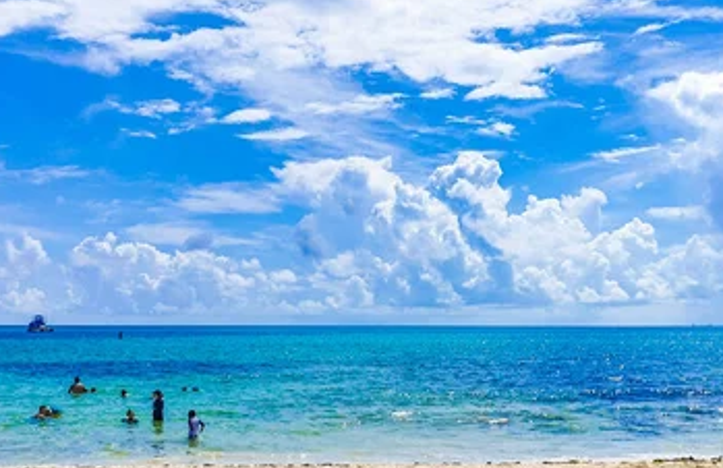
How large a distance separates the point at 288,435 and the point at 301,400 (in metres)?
14.3

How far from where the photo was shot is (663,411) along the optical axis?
1530 inches

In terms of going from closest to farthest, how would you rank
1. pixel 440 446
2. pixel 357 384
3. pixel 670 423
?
pixel 440 446 < pixel 670 423 < pixel 357 384

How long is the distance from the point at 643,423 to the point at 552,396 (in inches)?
505

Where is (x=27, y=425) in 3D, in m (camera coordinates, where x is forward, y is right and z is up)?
(31.93, -12.42, -7.16)

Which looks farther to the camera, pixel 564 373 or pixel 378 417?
pixel 564 373

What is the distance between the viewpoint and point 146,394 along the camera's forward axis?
4870 cm

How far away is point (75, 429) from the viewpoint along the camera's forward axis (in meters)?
30.7

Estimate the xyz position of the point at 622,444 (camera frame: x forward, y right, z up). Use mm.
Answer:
(27816, 8484, -6852)

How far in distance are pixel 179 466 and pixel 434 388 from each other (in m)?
32.8

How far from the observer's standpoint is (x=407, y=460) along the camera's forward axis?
79.4 feet

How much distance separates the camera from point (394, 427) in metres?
32.2

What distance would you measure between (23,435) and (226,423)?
741 centimetres

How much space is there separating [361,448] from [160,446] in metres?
6.20

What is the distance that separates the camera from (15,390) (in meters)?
50.6

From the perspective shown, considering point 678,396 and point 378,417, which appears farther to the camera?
point 678,396

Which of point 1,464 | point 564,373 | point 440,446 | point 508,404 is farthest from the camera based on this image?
point 564,373

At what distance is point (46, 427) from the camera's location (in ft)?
103

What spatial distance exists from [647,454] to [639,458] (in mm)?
1976

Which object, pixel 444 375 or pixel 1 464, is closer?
pixel 1 464

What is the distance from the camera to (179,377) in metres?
63.6

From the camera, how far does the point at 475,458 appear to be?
24508 mm

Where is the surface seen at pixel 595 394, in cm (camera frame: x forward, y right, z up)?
(4780, 1304, -898)
